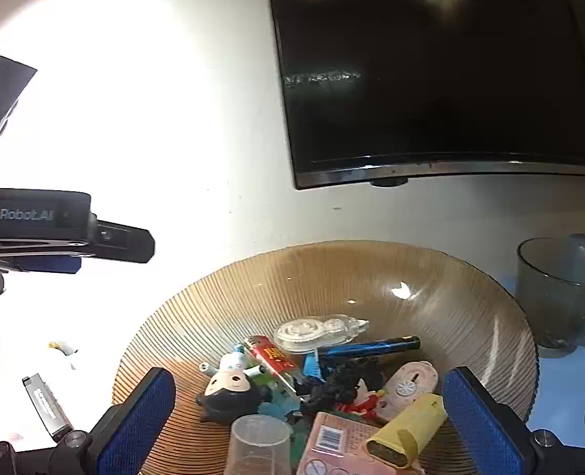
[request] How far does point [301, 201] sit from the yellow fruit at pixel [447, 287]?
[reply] yellow fruit not found
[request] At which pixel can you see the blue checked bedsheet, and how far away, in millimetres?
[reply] no blue checked bedsheet in this image
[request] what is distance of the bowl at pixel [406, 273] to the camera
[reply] around 274 mm
